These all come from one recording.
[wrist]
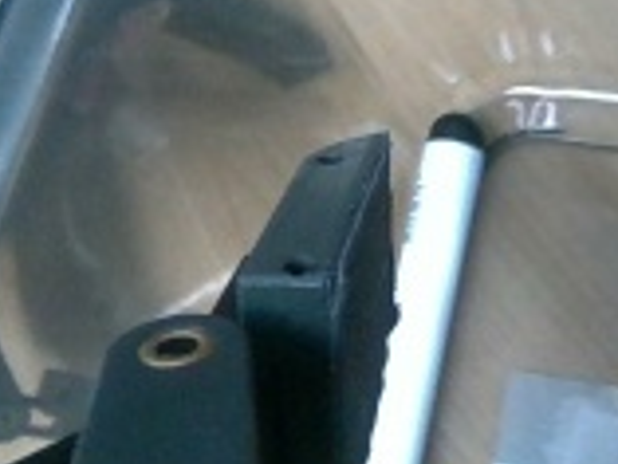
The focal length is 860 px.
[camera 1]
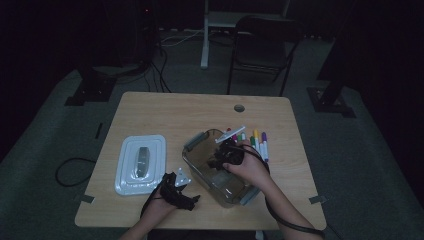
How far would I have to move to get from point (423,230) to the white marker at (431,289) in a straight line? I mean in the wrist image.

1.4 cm

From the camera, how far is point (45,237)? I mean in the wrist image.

26.4 cm

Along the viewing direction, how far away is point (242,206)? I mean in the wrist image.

24.5 cm

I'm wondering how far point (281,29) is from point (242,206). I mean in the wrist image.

5.5 cm

